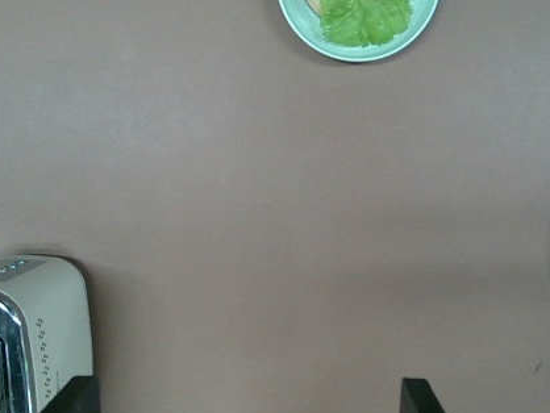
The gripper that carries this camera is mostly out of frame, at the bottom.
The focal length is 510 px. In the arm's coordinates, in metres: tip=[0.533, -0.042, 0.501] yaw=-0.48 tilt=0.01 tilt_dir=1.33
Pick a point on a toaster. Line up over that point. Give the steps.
Toaster: at (12, 312)
Spot straight below the gripper: (275, 232)
Error right in the image ~ -0.257 m
Error up in the image ~ -0.057 m
Image right, in the arm's axes = (cos(yaw), sin(yaw)) = (cos(-0.48), sin(-0.48)) = (0.887, -0.462)
Image up, in the arm's axes = (-sin(yaw), cos(yaw)) = (0.462, 0.887)
Move = error right * image right + error up * image up = -0.257 * (0.887, -0.462) + (-0.057) * (0.462, 0.887) = (-0.254, 0.068) m
New position = tip + move = (0.533, -0.042) + (-0.254, 0.068) = (0.279, 0.026) m
Distance to move = sqrt((-0.254)**2 + 0.068**2) = 0.263 m
Already lined up (within 0.02 m)? 0.263 >= 0.02, so no
